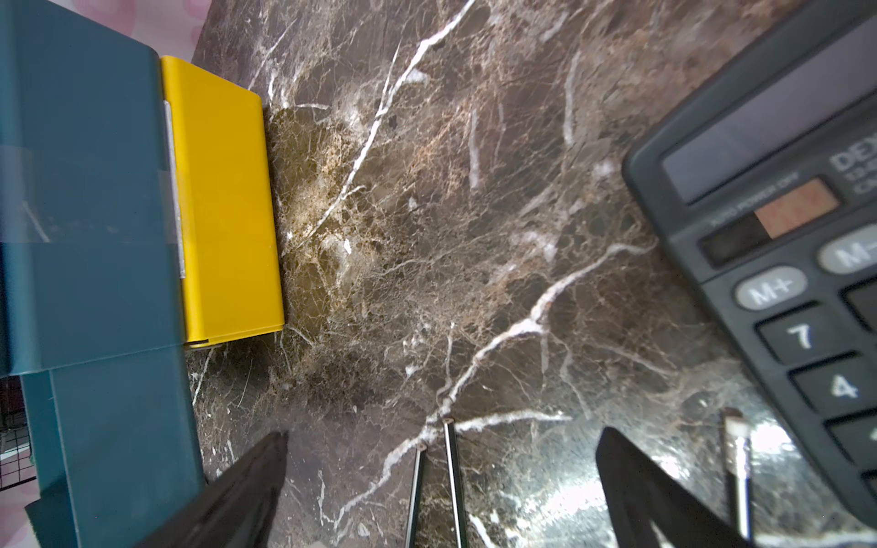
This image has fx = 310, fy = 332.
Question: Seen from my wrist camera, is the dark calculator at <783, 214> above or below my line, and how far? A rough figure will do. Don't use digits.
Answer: up six centimetres

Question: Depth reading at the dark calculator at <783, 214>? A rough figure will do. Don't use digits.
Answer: ten centimetres

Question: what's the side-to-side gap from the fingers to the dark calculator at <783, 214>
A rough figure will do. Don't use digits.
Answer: right eleven centimetres

